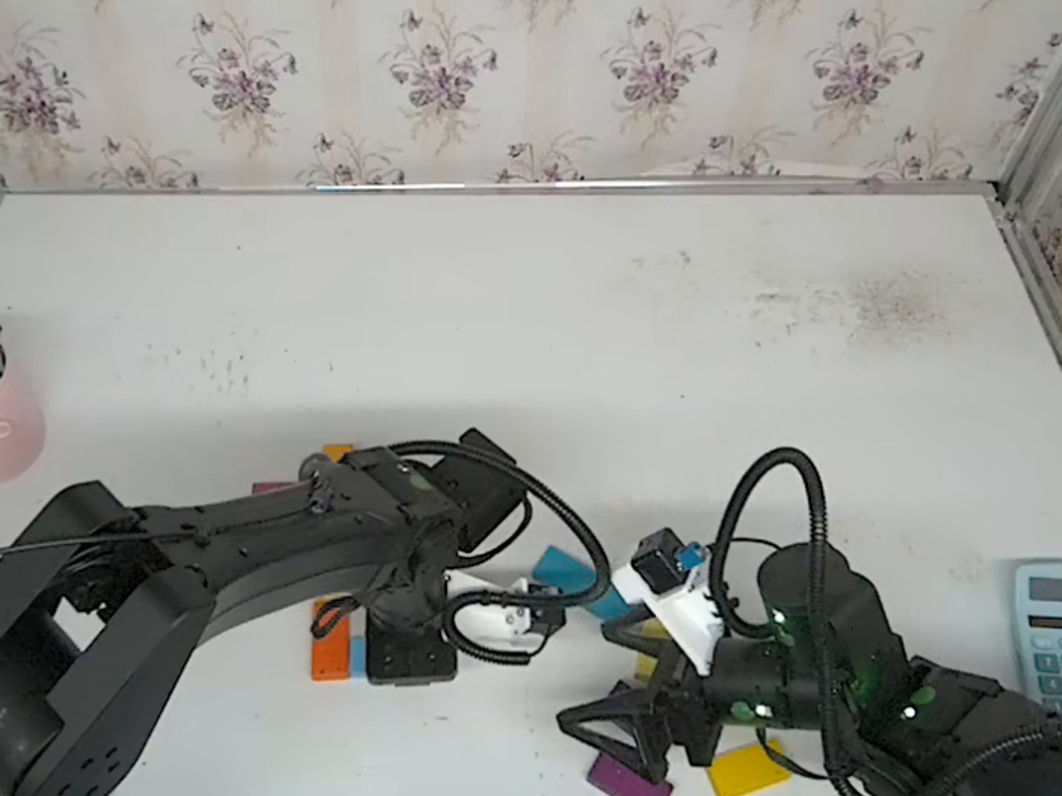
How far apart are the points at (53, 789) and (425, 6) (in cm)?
83.9
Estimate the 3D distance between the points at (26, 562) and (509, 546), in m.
0.376
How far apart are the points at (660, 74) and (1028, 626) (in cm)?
64.0
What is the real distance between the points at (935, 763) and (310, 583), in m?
0.359
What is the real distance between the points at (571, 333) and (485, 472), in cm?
40.8
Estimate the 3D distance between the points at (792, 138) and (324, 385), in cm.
60.2
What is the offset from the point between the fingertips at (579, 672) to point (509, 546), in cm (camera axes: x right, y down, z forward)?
-5.2, -9.7, -1.8
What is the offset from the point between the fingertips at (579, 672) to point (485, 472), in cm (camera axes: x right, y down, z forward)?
-7.0, -16.0, -7.9
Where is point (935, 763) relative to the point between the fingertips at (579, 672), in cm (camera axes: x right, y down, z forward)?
17.7, -1.7, -19.8
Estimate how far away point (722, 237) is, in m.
1.268
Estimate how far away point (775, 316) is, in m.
1.135
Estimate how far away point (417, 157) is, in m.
1.250
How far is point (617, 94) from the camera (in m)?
1.203
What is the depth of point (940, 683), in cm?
66.0
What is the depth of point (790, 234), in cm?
124.5
